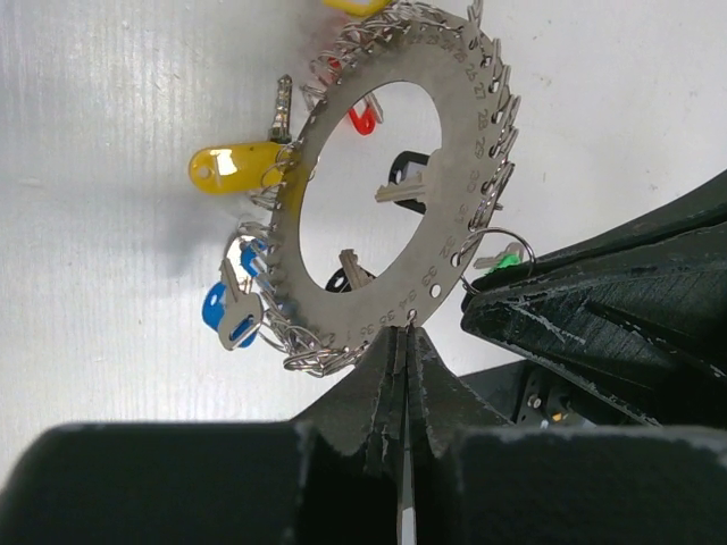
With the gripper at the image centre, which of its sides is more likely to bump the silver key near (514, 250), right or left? right
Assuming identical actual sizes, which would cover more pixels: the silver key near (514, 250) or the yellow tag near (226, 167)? the yellow tag
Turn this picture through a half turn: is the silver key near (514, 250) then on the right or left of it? left
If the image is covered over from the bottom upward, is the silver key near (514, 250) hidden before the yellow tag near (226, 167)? yes
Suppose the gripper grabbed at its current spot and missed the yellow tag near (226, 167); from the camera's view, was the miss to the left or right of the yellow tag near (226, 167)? right
